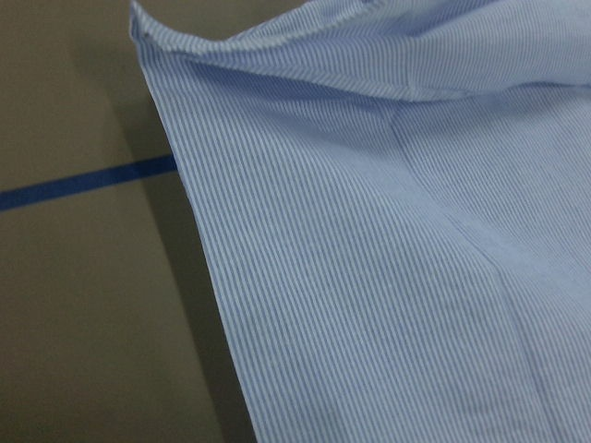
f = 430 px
(1) Any idea how far the point at (381, 236) is from the point at (127, 65)? (in centimeters) Don't use digits.
Solution: Seventeen centimetres.
(2) Between the point at (81, 142) and the point at (365, 372), how far is it? (in centimeters) Don't use digits.
Solution: Eighteen centimetres.
(3) How far is the point at (148, 197) away from the point at (12, 115)? (in centimeters) Don't use digits.
Solution: Eight centimetres.
(4) farther from camera: the point at (81, 142) or the point at (365, 372)?
Solution: The point at (81, 142).
(5) Depth of the point at (12, 115) from the viewer? (in centimeters) Don't use digits.
Solution: Twenty-one centimetres.
(6) From the camera's point of view, is the point at (381, 236) more than 30 centimetres away? (Y/N)
Solution: N.
